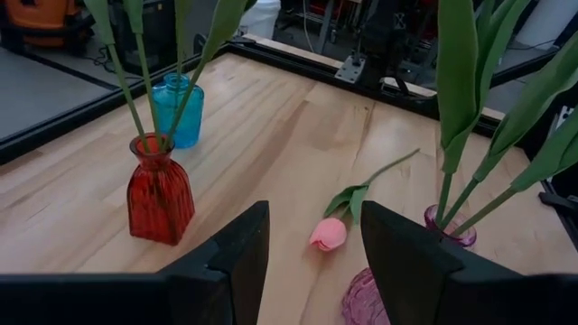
please estimate depth for the spot at (423, 246)
Answer:
Approx. 7.0 cm
Is the distance from the camera to the spot at (267, 106) smaller than the distance from the camera to the spot at (552, 304)? Answer yes or no.
Answer:
No
Tell me: the spot at (90, 259) or the spot at (389, 270), which is nearer the camera?
Answer:
The spot at (389, 270)
From where the camera is, is the spot at (237, 229) the more distant one compared to the spot at (521, 246)? Answer yes or no.
Answer:
No
